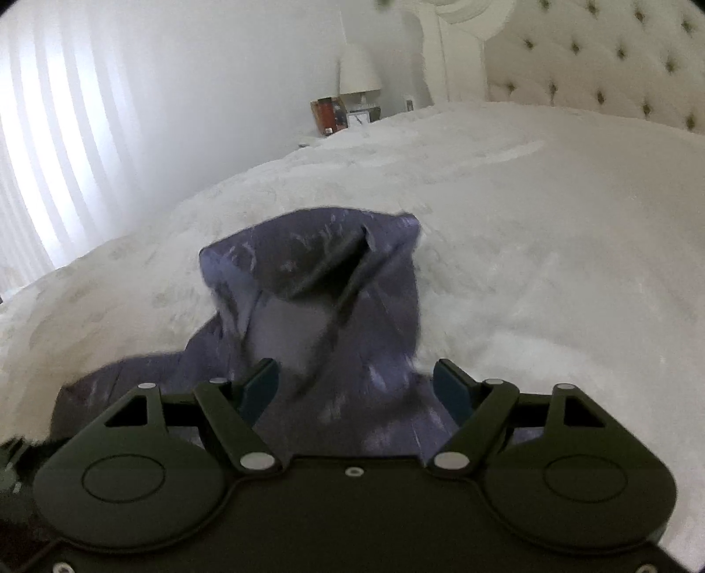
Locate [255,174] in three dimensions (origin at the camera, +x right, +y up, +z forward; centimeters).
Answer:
(-23.8, 28.4, 69.2)

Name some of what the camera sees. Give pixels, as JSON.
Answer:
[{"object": "hood", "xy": [326, 273]}]

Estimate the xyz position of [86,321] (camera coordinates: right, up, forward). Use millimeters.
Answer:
(-378, -33, 338)

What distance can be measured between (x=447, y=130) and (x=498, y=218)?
0.445 metres

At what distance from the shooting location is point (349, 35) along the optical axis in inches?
47.35

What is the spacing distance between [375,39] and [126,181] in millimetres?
1208

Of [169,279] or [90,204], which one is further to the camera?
[90,204]

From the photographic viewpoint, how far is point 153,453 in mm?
52

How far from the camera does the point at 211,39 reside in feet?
2.917

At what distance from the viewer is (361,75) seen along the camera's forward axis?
1177mm

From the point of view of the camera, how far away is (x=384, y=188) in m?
0.472

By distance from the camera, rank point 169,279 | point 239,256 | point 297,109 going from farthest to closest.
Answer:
point 297,109
point 169,279
point 239,256

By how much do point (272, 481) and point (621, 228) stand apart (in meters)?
0.417

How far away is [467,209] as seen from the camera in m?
0.378

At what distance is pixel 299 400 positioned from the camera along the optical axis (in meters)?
0.200

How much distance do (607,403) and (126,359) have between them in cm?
40.7

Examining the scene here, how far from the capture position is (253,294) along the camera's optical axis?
270mm

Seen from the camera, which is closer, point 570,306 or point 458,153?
point 570,306
